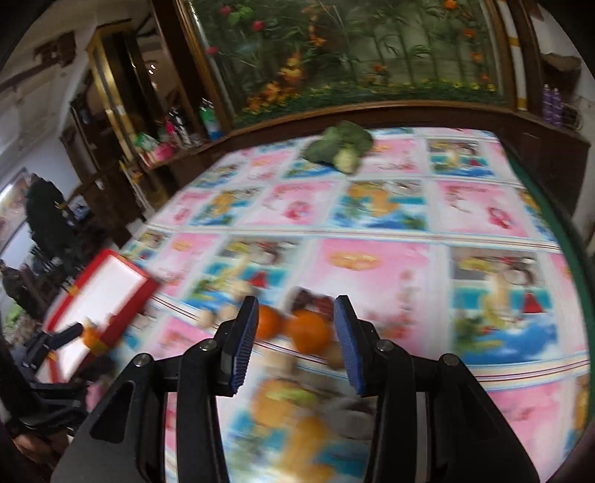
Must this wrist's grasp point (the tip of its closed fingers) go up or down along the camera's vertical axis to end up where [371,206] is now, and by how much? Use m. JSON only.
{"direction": "up", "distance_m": 0.088}

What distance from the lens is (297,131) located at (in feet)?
3.897

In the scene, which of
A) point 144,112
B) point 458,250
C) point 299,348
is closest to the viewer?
point 299,348

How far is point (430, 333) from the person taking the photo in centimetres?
14.6

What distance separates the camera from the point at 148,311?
25.8 cm

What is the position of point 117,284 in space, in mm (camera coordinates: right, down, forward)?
(-318, 70, 316)

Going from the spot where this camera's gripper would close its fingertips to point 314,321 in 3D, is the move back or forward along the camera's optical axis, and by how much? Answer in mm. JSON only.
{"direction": "forward", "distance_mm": 27}

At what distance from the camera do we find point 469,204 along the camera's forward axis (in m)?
0.233

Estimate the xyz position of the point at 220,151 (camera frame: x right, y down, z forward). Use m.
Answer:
(-0.514, -0.645, 1.432)

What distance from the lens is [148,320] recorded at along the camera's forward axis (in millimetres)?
244

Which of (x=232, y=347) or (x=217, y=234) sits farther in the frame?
(x=217, y=234)

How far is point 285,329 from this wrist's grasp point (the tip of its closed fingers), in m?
0.073

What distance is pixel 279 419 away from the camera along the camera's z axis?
0.428 ft

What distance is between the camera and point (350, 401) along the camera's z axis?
0.424ft

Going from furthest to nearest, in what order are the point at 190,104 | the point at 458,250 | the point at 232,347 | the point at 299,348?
the point at 190,104 → the point at 458,250 → the point at 299,348 → the point at 232,347

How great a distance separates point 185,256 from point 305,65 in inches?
47.26

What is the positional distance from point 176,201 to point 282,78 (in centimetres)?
101.4

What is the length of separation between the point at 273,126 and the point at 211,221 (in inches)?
41.46

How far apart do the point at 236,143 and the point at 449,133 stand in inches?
52.38

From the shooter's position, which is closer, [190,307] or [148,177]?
[190,307]

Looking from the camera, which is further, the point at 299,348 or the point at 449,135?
the point at 449,135

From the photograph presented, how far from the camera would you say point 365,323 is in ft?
0.300

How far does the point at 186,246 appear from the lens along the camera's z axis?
0.353m

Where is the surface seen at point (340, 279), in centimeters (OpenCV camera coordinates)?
(4.4, 3.3, 21.6)

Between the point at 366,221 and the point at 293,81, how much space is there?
46.72 inches

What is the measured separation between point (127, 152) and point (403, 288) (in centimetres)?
256.9

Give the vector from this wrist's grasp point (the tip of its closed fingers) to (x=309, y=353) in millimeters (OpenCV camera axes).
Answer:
(10, 43, 25)
